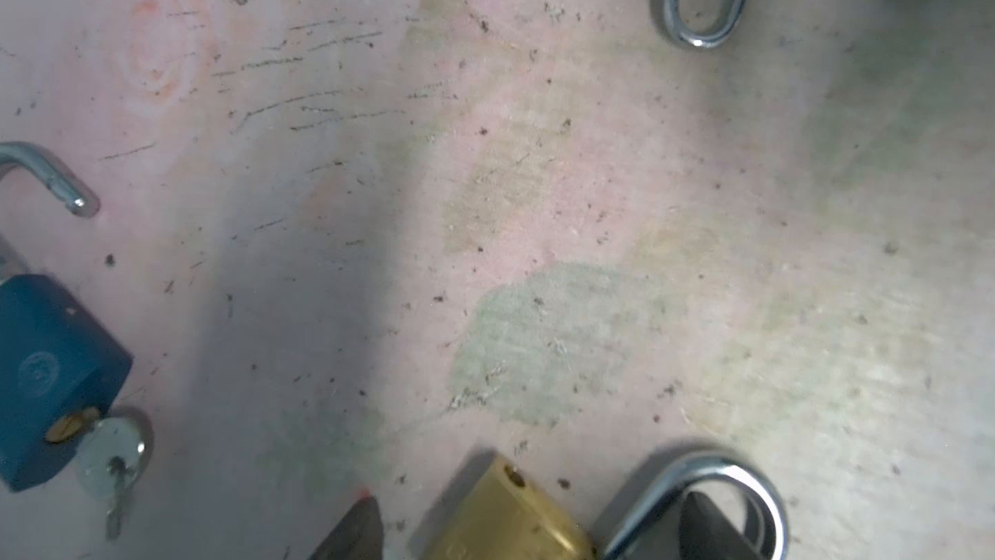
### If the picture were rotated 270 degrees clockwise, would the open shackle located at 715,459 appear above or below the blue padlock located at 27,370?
Above.

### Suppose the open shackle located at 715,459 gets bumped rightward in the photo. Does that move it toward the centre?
No.

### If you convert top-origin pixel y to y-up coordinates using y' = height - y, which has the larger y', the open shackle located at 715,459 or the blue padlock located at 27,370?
The blue padlock.

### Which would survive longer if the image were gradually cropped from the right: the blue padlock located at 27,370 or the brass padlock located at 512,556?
The blue padlock.

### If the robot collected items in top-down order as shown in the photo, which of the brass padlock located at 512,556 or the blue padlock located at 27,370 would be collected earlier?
The blue padlock.

